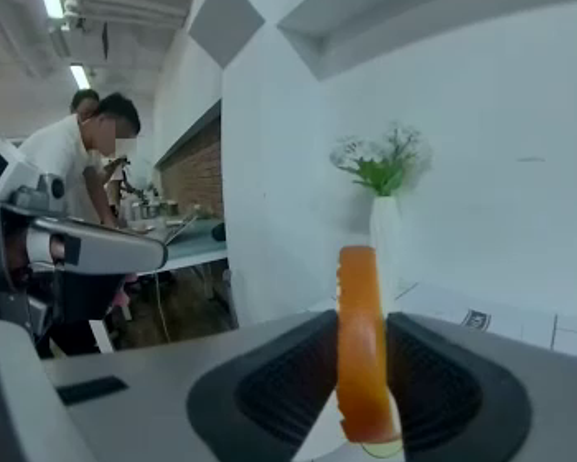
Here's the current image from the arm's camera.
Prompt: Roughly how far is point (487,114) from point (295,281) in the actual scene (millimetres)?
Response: 673 mm

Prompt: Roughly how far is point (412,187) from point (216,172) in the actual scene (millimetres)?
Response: 1570 mm

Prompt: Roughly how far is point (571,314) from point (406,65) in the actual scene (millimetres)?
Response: 620 mm

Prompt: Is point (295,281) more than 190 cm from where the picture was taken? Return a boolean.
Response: false

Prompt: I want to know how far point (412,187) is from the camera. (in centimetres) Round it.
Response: 50 cm

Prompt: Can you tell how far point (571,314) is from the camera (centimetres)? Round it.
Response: 25 cm

